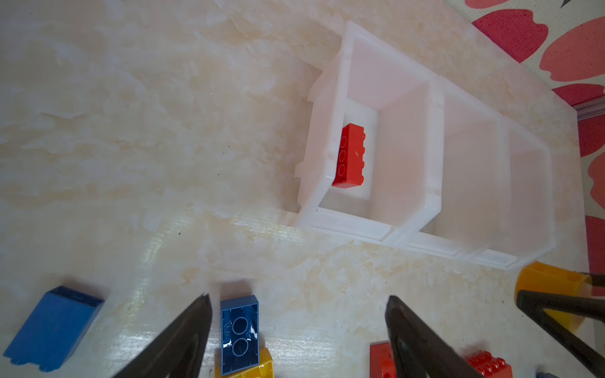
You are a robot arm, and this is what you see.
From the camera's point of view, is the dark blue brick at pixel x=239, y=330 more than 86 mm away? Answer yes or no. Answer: Yes.
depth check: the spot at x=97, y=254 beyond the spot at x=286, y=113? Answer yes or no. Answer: No.
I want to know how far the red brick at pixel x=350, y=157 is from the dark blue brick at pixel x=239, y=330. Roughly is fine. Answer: Around 187 mm.
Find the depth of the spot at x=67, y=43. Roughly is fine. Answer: Around 178 mm.
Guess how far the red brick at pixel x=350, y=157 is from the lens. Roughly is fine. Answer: Around 232 mm.
